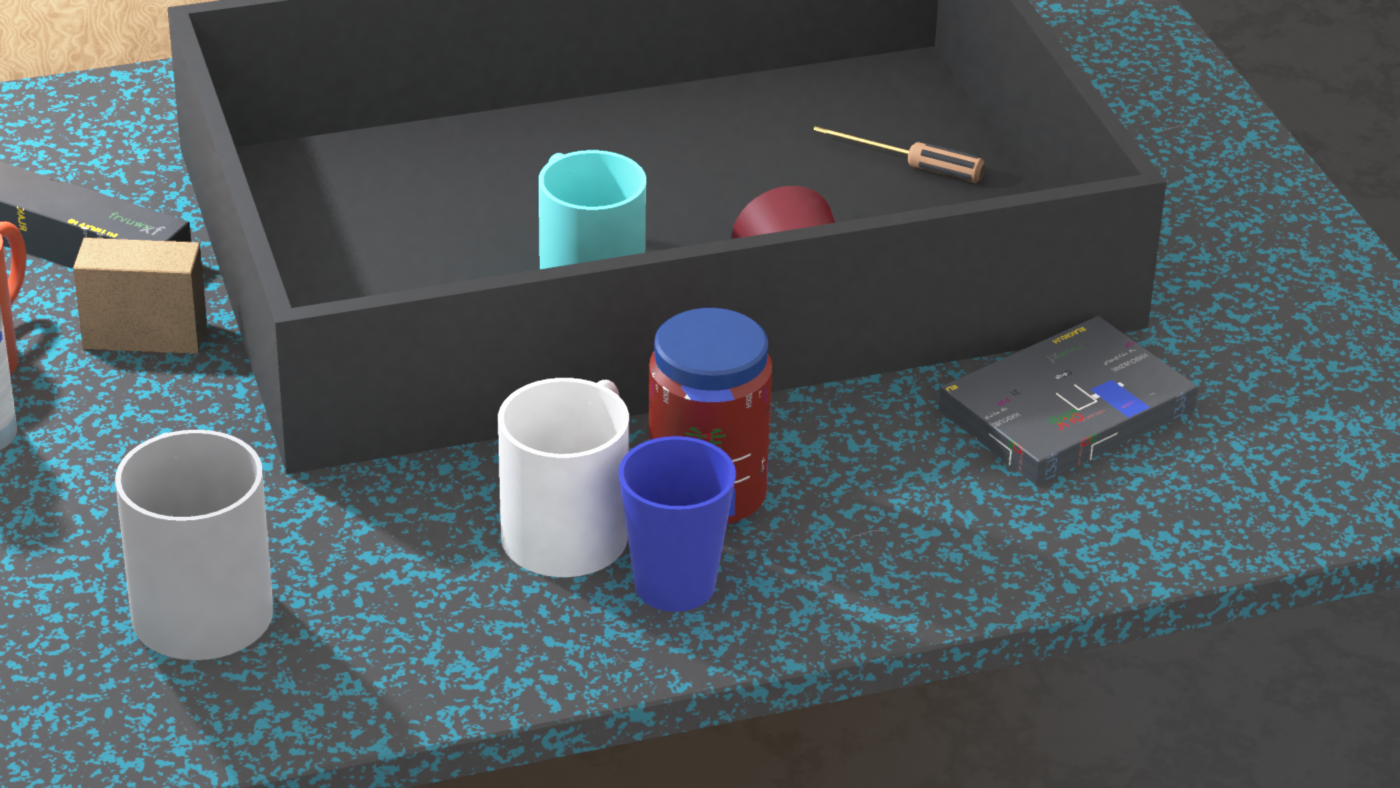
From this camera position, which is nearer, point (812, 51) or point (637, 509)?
point (637, 509)

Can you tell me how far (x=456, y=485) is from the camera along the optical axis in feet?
6.777

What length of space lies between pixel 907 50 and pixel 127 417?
2.357 ft

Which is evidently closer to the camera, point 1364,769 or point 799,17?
point 799,17

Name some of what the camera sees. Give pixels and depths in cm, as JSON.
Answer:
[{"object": "screwdriver", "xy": [932, 159], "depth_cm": 235.0}, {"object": "box", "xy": [1067, 399], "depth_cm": 211.6}]

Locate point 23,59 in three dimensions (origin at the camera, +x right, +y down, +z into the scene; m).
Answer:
(-0.546, -0.270, 2.605)

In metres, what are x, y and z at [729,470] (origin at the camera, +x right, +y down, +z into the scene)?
(0.018, 0.046, 1.943)

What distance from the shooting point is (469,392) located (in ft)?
6.811

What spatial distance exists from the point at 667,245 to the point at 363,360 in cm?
32.1

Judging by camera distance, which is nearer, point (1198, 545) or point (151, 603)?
point (151, 603)

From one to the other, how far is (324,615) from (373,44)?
555mm

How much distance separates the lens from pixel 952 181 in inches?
92.71

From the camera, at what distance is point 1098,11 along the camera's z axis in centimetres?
256.1

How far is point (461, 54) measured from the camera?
2.384 metres

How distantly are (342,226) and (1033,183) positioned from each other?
1.645 feet

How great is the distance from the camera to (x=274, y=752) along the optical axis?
73.44 inches

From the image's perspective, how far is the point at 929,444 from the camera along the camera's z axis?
2109 mm

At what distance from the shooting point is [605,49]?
7.936 feet
